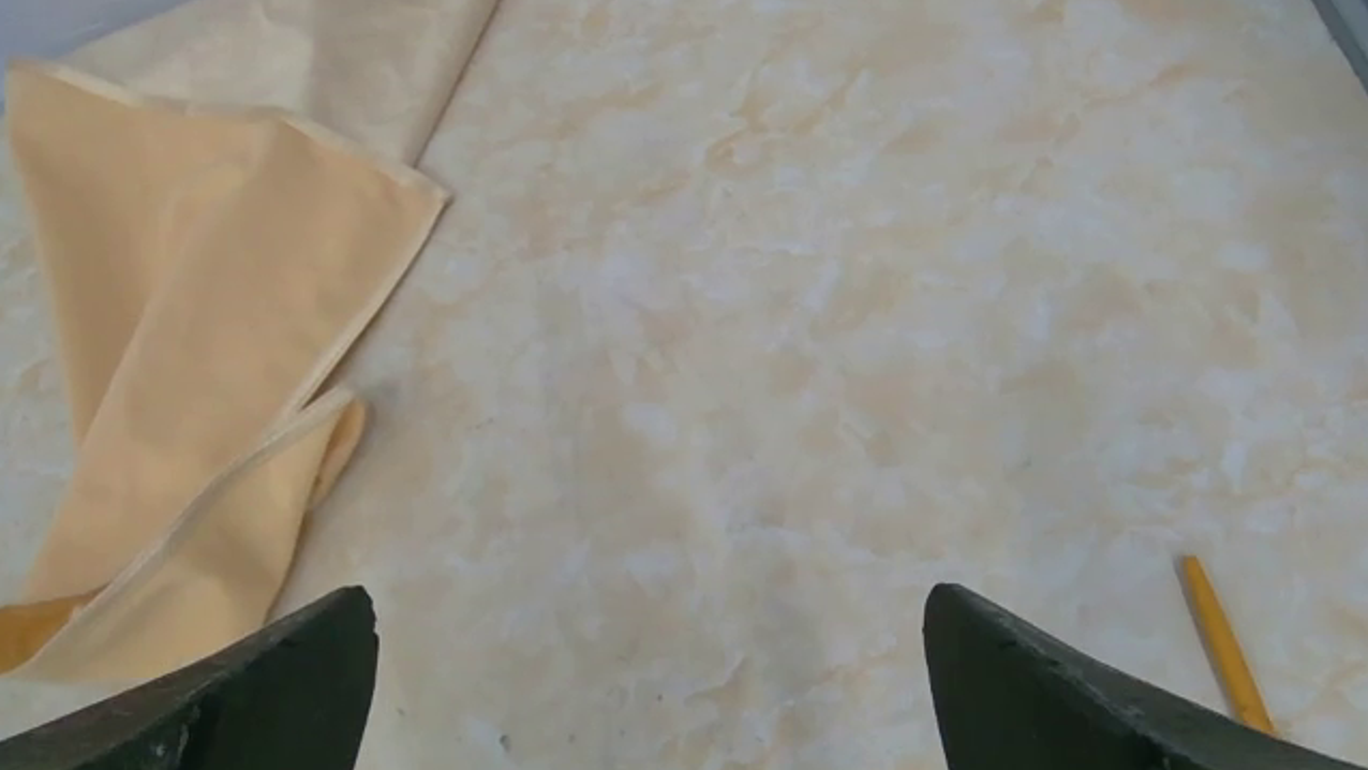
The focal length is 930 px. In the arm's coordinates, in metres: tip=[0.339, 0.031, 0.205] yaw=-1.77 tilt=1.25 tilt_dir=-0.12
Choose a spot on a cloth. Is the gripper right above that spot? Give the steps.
Cloth: at (234, 215)
Going straight down, the gripper lands at: (788, 731)
Gap right in the image ≈ -0.244 m
Gap up in the image ≈ 0.236 m
Image right, in the arm's axes = (cos(yaw), sin(yaw)) = (cos(-1.77), sin(-1.77)) = (-0.198, -0.980)
Image up, in the arm's axes = (-sin(yaw), cos(yaw)) = (0.980, -0.198)
Move = gap right × image right + gap up × image up = -0.244 × (-0.198, -0.980) + 0.236 × (0.980, -0.198) = (0.280, 0.192) m
New position = tip + move = (0.339, 0.031) + (0.280, 0.192) = (0.619, 0.223) m
Distance to move = √(0.280² + 0.192²) = 0.340 m
Lined up (within 0.02 m)? 0.340 ≥ 0.02, so no
